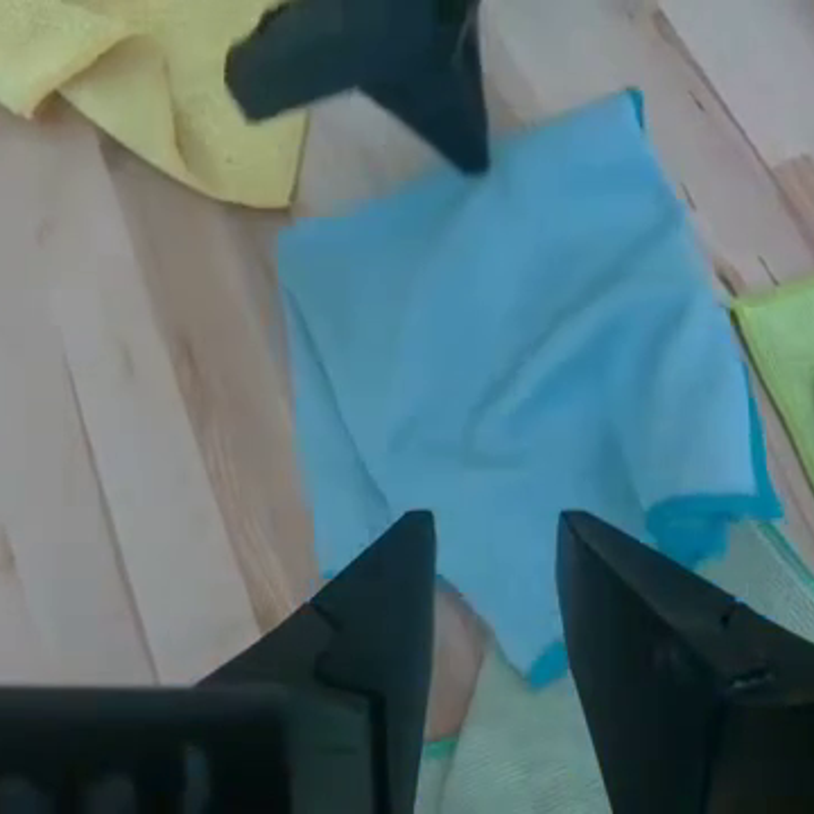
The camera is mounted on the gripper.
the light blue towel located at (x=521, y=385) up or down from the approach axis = down
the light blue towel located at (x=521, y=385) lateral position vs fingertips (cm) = right by 3.0
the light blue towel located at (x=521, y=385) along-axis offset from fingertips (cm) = 19.7
